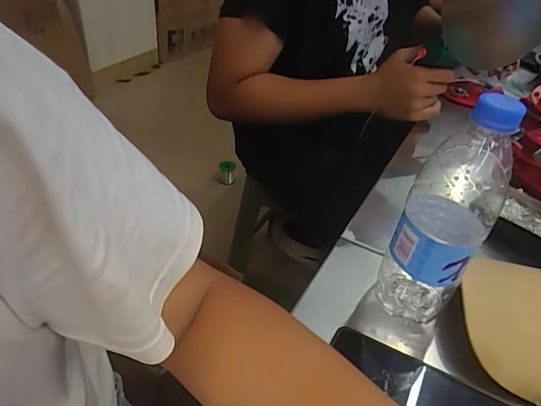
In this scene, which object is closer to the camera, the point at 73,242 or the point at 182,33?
the point at 73,242

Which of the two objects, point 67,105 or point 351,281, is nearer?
point 67,105

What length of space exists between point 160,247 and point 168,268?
17 millimetres

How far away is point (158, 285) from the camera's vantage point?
284 millimetres

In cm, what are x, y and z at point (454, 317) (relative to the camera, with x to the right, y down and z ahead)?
(16.7, 10.3, 39.2)

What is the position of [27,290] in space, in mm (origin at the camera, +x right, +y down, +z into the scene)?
(-125, 45, 222)

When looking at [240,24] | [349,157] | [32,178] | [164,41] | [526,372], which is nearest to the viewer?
[32,178]

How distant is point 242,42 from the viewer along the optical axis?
29.11 inches

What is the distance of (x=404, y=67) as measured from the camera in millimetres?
647

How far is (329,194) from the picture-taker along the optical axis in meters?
0.910

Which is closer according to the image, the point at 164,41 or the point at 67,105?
the point at 67,105

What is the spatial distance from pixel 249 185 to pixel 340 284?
648 mm

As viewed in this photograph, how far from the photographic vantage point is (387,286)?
0.428 metres

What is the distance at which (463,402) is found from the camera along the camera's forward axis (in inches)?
12.98

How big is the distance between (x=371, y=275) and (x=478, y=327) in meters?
0.106

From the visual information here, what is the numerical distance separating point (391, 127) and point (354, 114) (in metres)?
0.064

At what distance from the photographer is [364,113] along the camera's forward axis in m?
0.705

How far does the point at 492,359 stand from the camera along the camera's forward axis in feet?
1.190

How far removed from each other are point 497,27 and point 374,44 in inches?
16.74

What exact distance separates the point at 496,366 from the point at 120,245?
0.317 meters

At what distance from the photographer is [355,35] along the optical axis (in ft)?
2.422

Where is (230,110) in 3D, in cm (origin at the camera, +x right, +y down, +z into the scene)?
(-7.4, -16.9, 78.6)

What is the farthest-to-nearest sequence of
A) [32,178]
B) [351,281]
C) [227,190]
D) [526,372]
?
[227,190], [351,281], [526,372], [32,178]
